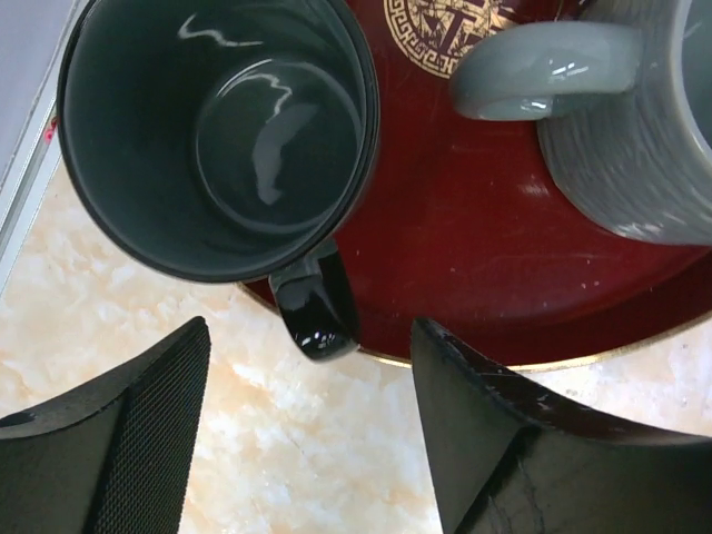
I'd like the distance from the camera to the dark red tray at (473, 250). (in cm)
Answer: 20.2
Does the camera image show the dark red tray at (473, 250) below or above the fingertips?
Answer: above
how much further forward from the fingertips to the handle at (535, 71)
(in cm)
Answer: 3.6
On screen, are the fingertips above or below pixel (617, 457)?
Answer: above
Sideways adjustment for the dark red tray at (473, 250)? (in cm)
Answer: right: 6.9
